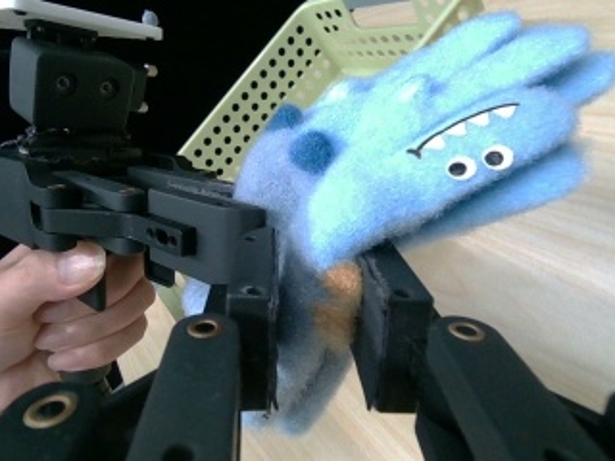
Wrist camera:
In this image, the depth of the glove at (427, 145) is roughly 8.9 cm.
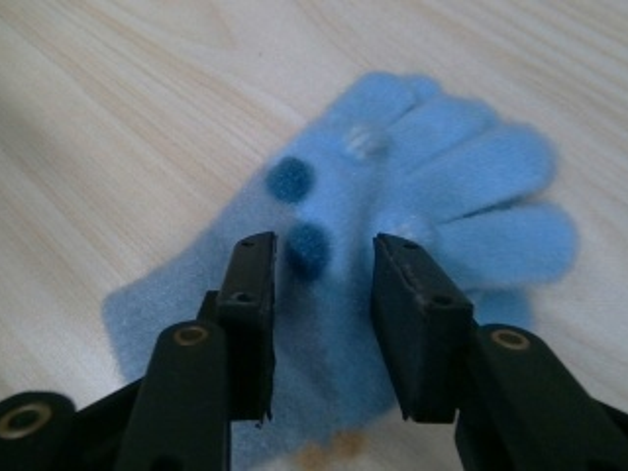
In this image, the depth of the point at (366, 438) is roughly 12.5 cm.
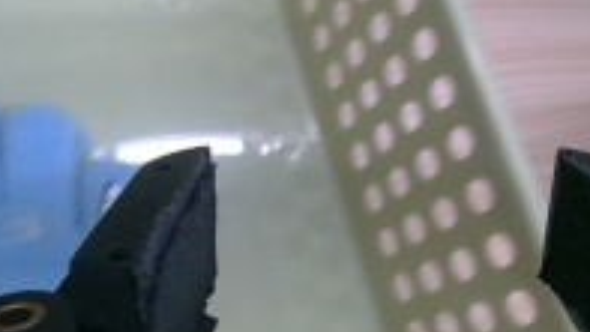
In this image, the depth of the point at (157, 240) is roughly 7.6 cm.
